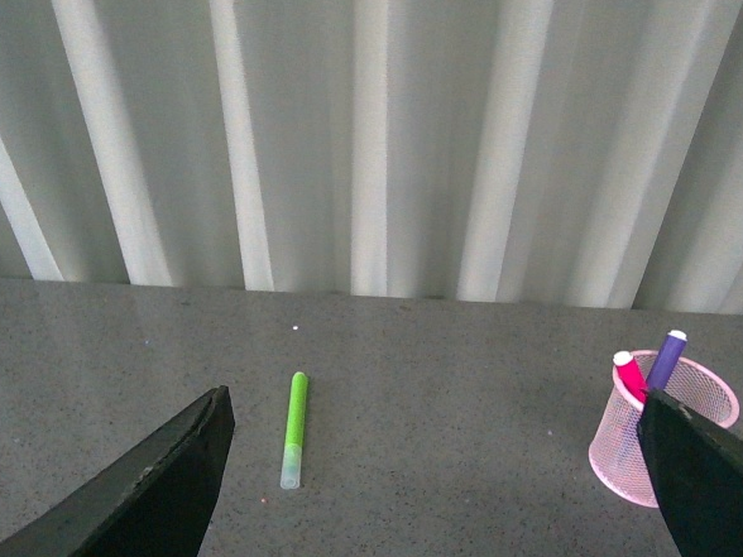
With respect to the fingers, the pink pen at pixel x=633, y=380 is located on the right.
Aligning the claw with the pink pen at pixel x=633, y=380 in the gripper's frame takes 18.9 centimetres right and 18.3 centimetres down.
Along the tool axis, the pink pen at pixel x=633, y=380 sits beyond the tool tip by 23.6 centimetres.
